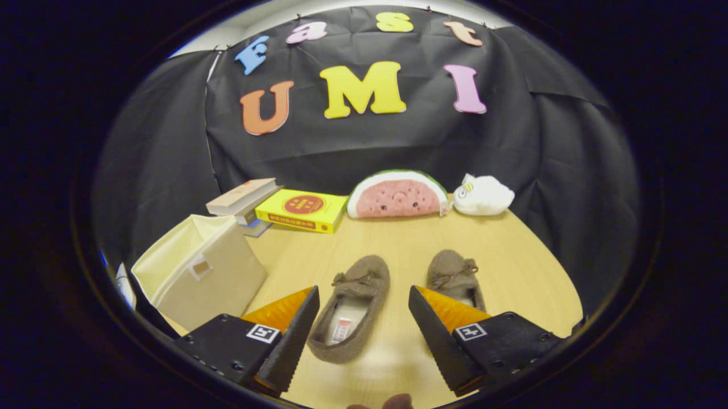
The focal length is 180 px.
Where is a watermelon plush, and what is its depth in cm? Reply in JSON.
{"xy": [398, 193], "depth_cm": 50.1}
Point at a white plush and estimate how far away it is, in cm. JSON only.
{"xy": [484, 196], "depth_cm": 45.8}
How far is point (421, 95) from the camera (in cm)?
61.7
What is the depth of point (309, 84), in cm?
62.8
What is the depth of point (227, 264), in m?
0.231
